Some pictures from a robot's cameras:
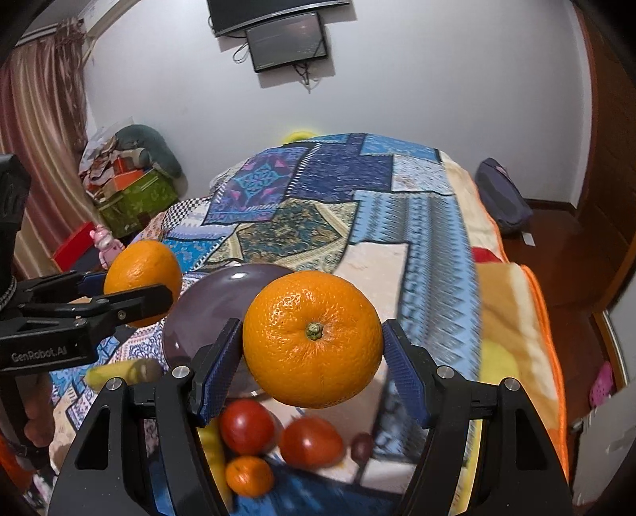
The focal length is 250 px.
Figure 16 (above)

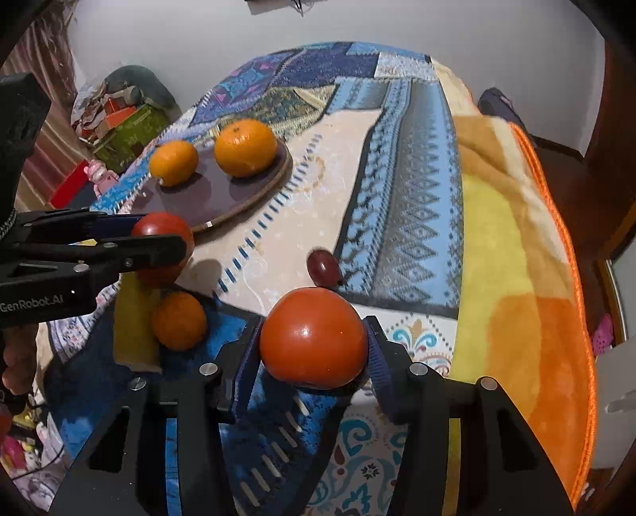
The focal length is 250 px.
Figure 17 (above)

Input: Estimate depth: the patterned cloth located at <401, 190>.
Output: Approx. 6.6 inches
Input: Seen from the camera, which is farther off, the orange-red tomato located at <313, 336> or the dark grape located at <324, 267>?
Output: The dark grape
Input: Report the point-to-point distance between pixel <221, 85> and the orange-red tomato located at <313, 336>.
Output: Approx. 25.4 inches
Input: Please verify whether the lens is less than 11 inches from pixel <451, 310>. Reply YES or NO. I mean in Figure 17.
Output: YES
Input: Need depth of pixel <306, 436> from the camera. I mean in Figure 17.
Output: Approx. 4.0 inches
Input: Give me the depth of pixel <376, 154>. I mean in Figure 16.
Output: Approx. 20.3 inches
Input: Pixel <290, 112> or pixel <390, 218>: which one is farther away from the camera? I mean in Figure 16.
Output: Pixel <290, 112>
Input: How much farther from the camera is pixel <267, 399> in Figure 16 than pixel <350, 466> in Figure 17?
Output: 4.5 inches
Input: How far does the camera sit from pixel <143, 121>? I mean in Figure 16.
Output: Approx. 47.8 inches
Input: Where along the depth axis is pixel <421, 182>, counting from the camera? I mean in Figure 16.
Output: Approx. 16.3 inches
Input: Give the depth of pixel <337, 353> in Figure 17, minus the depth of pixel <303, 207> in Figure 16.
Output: -13.5 inches
